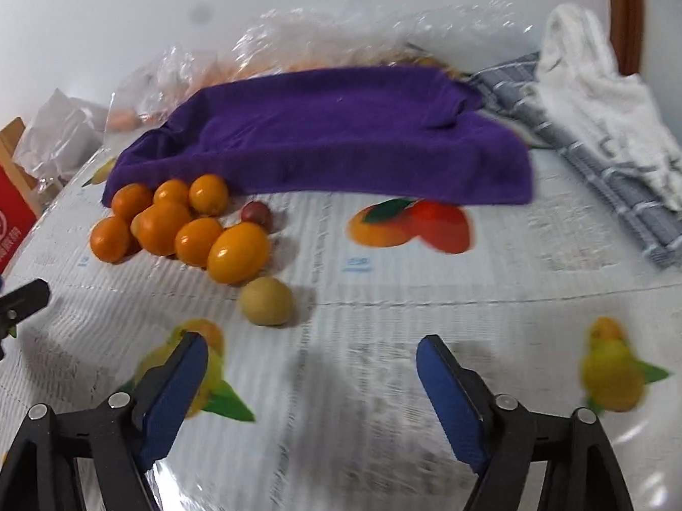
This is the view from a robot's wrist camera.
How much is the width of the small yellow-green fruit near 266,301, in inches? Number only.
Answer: 1.2
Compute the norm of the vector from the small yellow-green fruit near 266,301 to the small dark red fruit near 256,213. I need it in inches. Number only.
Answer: 2.8
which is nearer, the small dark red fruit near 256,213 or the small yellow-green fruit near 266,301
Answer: small yellow-green fruit
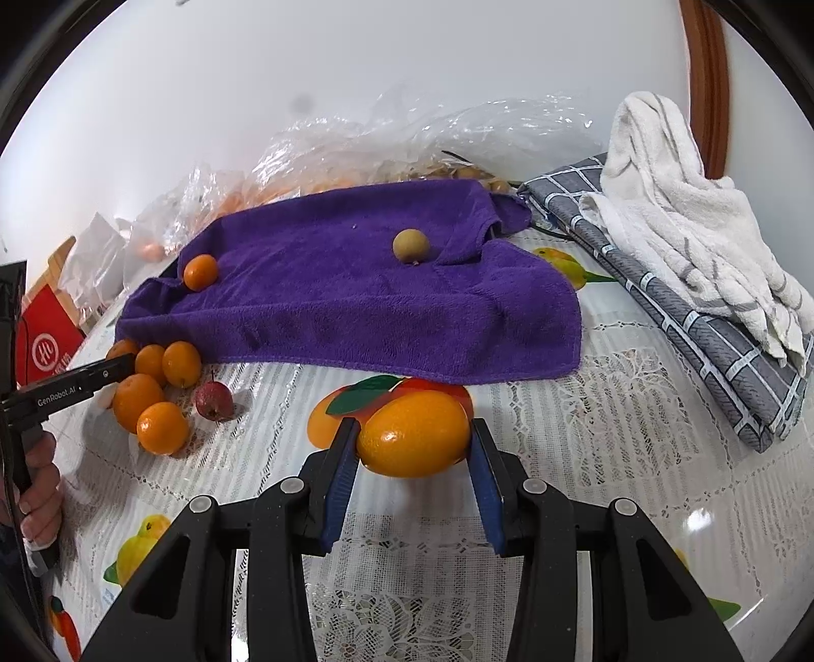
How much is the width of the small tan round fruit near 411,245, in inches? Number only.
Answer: 1.1
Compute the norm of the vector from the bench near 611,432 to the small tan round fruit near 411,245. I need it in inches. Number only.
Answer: 7.1
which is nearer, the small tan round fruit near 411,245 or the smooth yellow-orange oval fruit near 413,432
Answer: smooth yellow-orange oval fruit
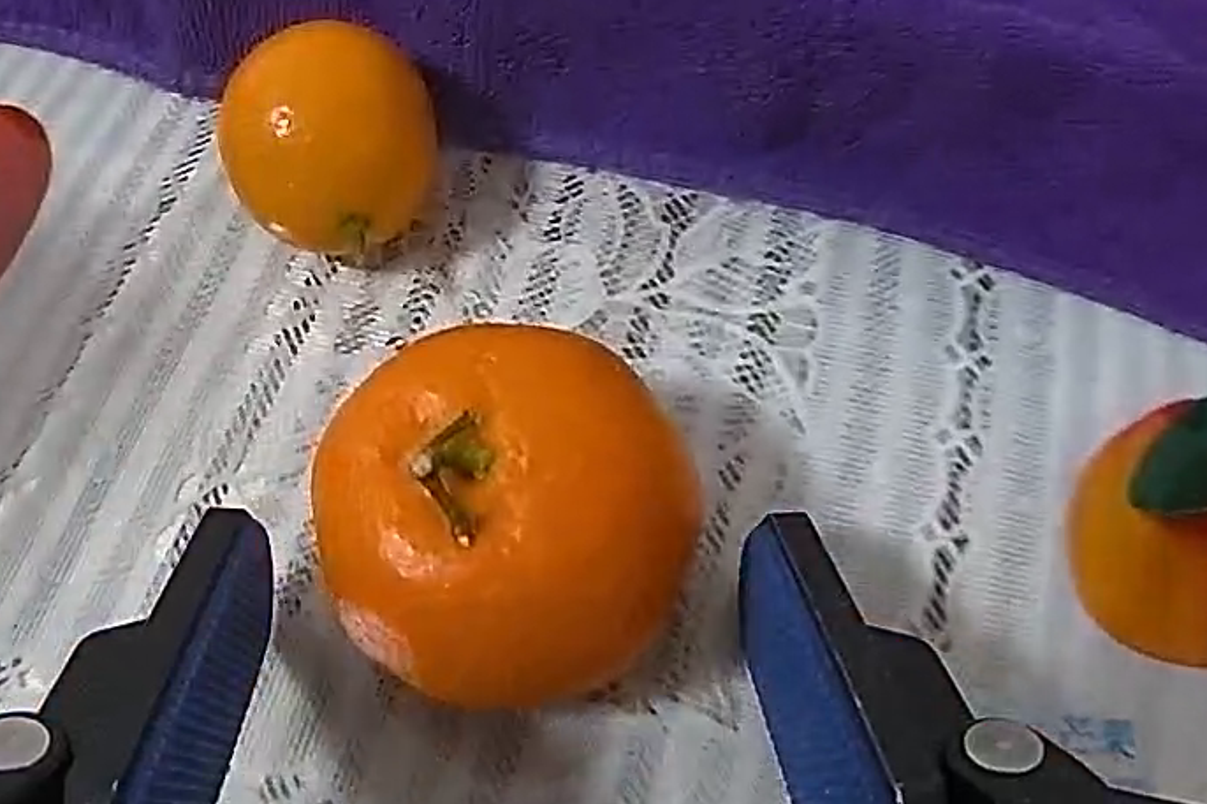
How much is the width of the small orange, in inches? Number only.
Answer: 1.2
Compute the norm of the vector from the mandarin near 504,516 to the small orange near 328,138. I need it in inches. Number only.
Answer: 2.4
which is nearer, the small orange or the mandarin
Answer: mandarin
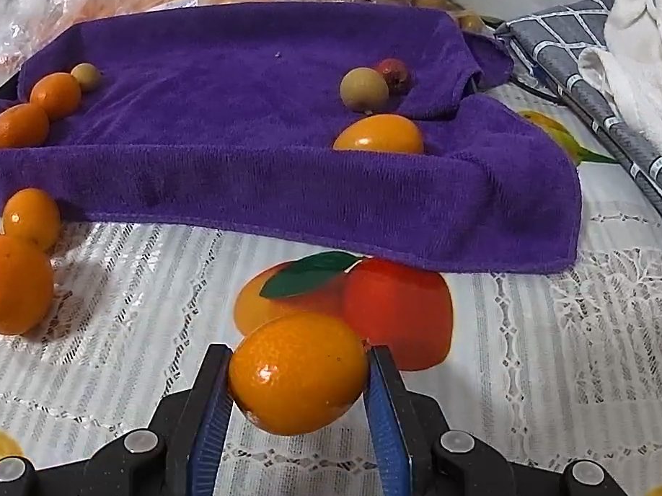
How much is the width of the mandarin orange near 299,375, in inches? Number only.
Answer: 1.4
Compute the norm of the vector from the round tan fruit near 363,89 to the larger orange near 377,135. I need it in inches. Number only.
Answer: 2.4
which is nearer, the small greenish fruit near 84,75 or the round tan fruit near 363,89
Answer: round tan fruit
